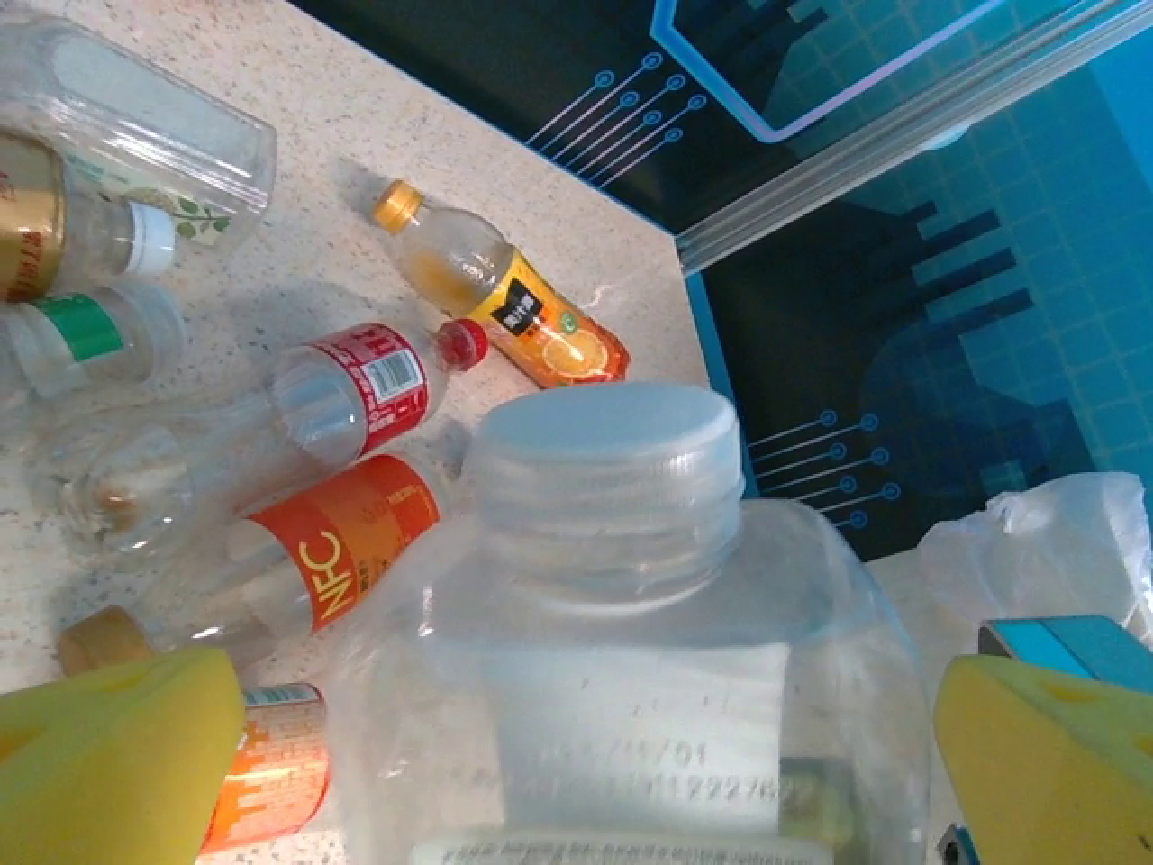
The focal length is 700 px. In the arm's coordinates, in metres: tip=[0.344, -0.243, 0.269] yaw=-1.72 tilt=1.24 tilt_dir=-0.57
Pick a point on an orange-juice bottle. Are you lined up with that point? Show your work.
Orange-juice bottle: at (514, 307)
Where the gripper would land if lowered straight down: (8, 795)
Error right in the image ≈ 0.155 m
Error up in the image ≈ 0.292 m
Image right, in the arm's axes = (cos(yaw), sin(yaw)) = (cos(-1.72), sin(-1.72)) = (-0.149, -0.989)
Image up, in the arm's axes = (-sin(yaw), cos(yaw)) = (0.989, -0.149)
Move = error right * image right + error up * image up = 0.155 * (-0.149, -0.989) + 0.292 * (0.989, -0.149) = (0.266, -0.197) m
Goal = tip + move = (0.344, -0.243) + (0.266, -0.197) = (0.610, -0.440) m
Length of the move = sqrt(0.266^2 + (-0.197)^2) = 0.331 m
Lined up (within 0.02 m)? 0.331 >= 0.02, so no
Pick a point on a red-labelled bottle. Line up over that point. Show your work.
Red-labelled bottle: at (370, 382)
Where the gripper would land if lowered straight down: (8, 795)
Error right in the image ≈ 0.062 m
Error up in the image ≈ 0.175 m
Image right, in the arm's axes = (cos(yaw), sin(yaw)) = (cos(-1.72), sin(-1.72)) = (-0.149, -0.989)
Image up, in the arm's axes = (-sin(yaw), cos(yaw)) = (0.989, -0.149)
Move = error right * image right + error up * image up = 0.062 * (-0.149, -0.989) + 0.175 * (0.989, -0.149) = (0.164, -0.087) m
Goal = tip + move = (0.344, -0.243) + (0.164, -0.087) = (0.508, -0.330) m
Length of the move = sqrt(0.164^2 + (-0.087)^2) = 0.186 m
Lined up before the move (within 0.02 m)? 0.186 >= 0.02, so no
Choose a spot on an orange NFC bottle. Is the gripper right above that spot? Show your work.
Orange NFC bottle: at (334, 539)
Where the gripper would land if lowered straight down: (8, 795)
Error right in the image ≈ 0.063 m
Error up in the image ≈ 0.097 m
Image right, in the arm's axes = (cos(yaw), sin(yaw)) = (cos(-1.72), sin(-1.72)) = (-0.149, -0.989)
Image up, in the arm's axes = (-sin(yaw), cos(yaw)) = (0.989, -0.149)
Move = error right * image right + error up * image up = 0.063 * (-0.149, -0.989) + 0.097 * (0.989, -0.149) = (0.087, -0.077) m
Goal = tip + move = (0.344, -0.243) + (0.087, -0.077) = (0.431, -0.320) m
Length of the move = sqrt(0.087^2 + (-0.077)^2) = 0.116 m
Lined up (within 0.02 m)? 0.116 >= 0.02, so no
